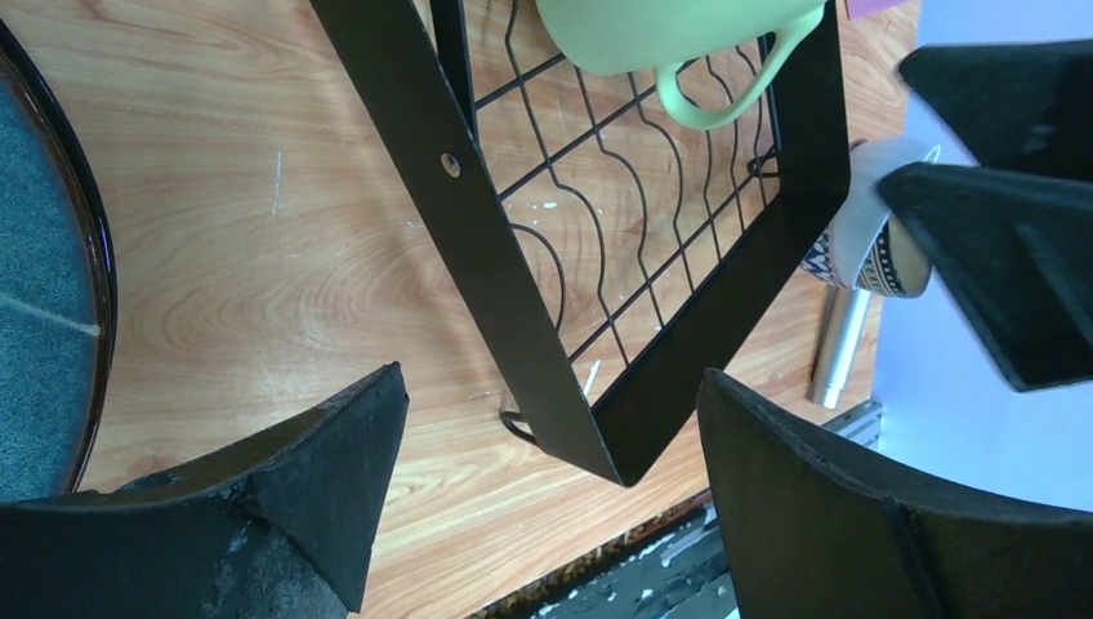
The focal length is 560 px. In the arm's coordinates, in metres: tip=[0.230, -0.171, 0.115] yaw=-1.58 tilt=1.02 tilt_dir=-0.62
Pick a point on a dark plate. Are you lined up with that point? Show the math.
Dark plate: pixel (58, 284)
Where the gripper would land if lowered vertically: (370, 331)
Gap right in the image ≈ -0.096 m
Gap up in the image ≈ 0.025 m
Image right, in the arm's axes = (cos(yaw), sin(yaw)) = (cos(-1.58), sin(-1.58)) = (-0.009, -1.000)
Image up, in the arm's axes = (-sin(yaw), cos(yaw)) = (1.000, -0.009)
Move = gap right × image right + gap up × image up = -0.096 × (-0.009, -1.000) + 0.025 × (1.000, -0.009) = (0.026, 0.096) m
Target = tip + move = (0.230, -0.171) + (0.026, 0.096) = (0.256, -0.075) m
Distance to move = √(0.026² + 0.096²) = 0.099 m
Lined up (within 0.02 m)? 0.099 ≥ 0.02, so no
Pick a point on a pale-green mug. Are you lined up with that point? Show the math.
Pale-green mug: pixel (616, 35)
Where the gripper would land if lowered vertically: (370, 331)
Gap right in the image ≈ 0.084 m
Gap up in the image ≈ 0.124 m
Image right, in the arm's axes = (cos(yaw), sin(yaw)) = (cos(-1.58), sin(-1.58)) = (-0.009, -1.000)
Image up, in the arm's axes = (-sin(yaw), cos(yaw)) = (1.000, -0.009)
Move = gap right × image right + gap up × image up = 0.084 × (-0.009, -1.000) + 0.124 × (1.000, -0.009) = (0.123, -0.085) m
Target = tip + move = (0.230, -0.171) + (0.123, -0.085) = (0.353, -0.256) m
Distance to move = √(0.123² + (-0.085)²) = 0.150 m
Lined up (within 0.02 m)? 0.150 ≥ 0.02, so no
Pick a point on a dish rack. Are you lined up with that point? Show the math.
Dish rack: pixel (624, 250)
Where the gripper would land if lowered vertically: (370, 331)
Gap right in the image ≈ 0.159 m
Gap up in the image ≈ 0.034 m
Image right, in the arm's axes = (cos(yaw), sin(yaw)) = (cos(-1.58), sin(-1.58)) = (-0.009, -1.000)
Image up, in the arm's axes = (-sin(yaw), cos(yaw)) = (1.000, -0.009)
Move = gap right × image right + gap up × image up = 0.159 × (-0.009, -1.000) + 0.034 × (1.000, -0.009) = (0.033, -0.159) m
Target = tip + move = (0.230, -0.171) + (0.033, -0.159) = (0.263, -0.330) m
Distance to move = √(0.033² + (-0.159)²) = 0.162 m
Lined up (within 0.02 m)? 0.162 ≥ 0.02, so no
